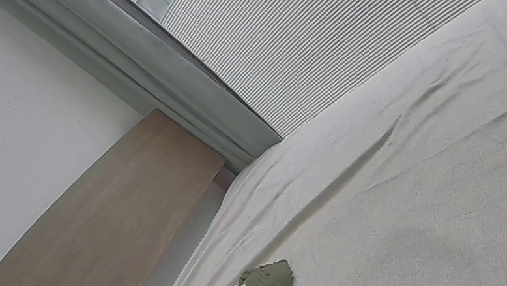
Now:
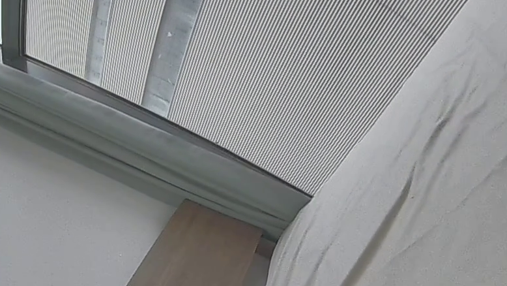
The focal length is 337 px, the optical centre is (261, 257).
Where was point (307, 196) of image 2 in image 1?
[279, 137]
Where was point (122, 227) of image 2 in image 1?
[85, 123]
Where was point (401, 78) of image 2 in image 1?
[404, 48]
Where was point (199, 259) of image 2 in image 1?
[156, 171]
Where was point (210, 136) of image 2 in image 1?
[198, 52]
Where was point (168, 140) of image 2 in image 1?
[155, 43]
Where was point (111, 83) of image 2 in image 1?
out of view
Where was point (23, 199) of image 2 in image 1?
out of view
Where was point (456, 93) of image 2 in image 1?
[456, 65]
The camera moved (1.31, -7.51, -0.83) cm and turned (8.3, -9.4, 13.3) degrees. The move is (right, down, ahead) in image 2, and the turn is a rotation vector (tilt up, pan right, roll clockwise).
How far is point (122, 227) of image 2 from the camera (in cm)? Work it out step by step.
In image 1: (85, 123)
Lens distortion: too large to triangulate
Depth by eye ≈ 138.6 cm
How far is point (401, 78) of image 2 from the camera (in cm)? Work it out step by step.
In image 1: (404, 48)
Lens distortion: too large to triangulate
Depth by eye ≈ 100.9 cm
